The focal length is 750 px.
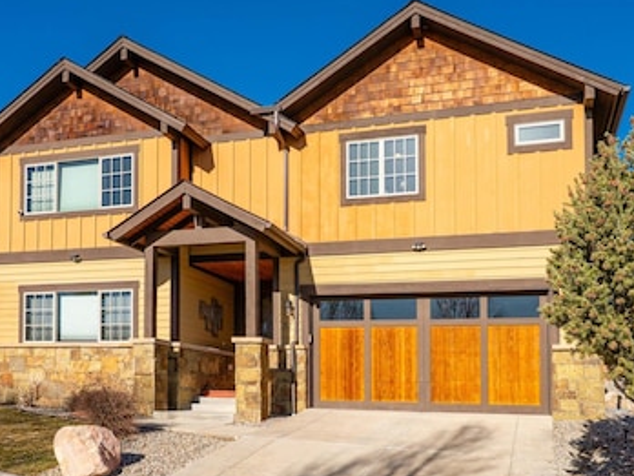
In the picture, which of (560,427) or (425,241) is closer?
(560,427)

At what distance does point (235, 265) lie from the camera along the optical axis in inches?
683

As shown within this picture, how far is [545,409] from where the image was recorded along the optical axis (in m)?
14.3

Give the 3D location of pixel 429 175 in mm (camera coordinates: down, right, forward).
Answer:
(-1286, 2343, 15657)

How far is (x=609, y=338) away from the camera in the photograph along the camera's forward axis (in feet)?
24.3

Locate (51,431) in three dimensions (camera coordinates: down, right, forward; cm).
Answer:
(323, -443, 1232)

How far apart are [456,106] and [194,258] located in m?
6.63

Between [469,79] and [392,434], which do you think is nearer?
[392,434]

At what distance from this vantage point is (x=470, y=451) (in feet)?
35.7

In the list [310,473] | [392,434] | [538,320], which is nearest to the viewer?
[310,473]

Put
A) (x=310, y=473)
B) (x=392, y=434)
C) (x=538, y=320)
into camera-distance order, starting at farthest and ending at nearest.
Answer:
(x=538, y=320) > (x=392, y=434) > (x=310, y=473)

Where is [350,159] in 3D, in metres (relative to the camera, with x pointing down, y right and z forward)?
(-1.69, 0.73, 16.27)

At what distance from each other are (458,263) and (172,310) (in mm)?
6172

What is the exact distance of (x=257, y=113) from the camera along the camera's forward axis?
16.5 m

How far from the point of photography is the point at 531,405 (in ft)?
47.3

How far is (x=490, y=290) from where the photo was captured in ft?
48.7

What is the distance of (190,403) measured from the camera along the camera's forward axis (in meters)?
15.6

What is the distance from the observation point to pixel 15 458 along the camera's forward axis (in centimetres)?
1032

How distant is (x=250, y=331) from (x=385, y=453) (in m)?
4.21

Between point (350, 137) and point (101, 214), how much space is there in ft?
20.1

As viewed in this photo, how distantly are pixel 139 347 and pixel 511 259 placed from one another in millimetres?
7627

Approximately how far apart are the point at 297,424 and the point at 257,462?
3191mm

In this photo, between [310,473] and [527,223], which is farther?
[527,223]
